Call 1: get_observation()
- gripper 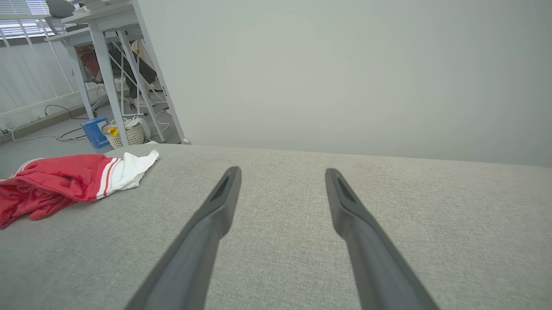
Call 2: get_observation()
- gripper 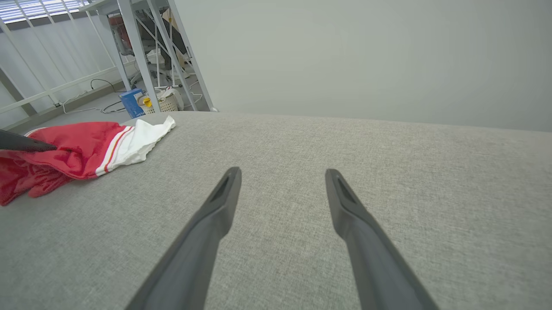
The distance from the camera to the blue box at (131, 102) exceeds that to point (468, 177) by 1.212 m.
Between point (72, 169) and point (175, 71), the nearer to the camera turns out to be point (72, 169).
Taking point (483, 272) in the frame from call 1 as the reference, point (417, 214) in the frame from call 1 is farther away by 0.064 m.
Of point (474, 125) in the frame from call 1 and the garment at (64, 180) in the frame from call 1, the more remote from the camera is point (474, 125) in the frame from call 1.
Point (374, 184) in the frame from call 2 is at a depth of 0.176 m.
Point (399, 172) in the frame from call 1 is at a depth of 0.319 m.
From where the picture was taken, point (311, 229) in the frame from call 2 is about 0.152 m away.
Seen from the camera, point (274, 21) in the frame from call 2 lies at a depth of 0.455 m.
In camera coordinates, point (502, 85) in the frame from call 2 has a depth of 0.322 m.
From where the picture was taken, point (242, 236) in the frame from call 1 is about 0.240 m away.
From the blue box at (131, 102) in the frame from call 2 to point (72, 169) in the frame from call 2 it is 1.361 m.
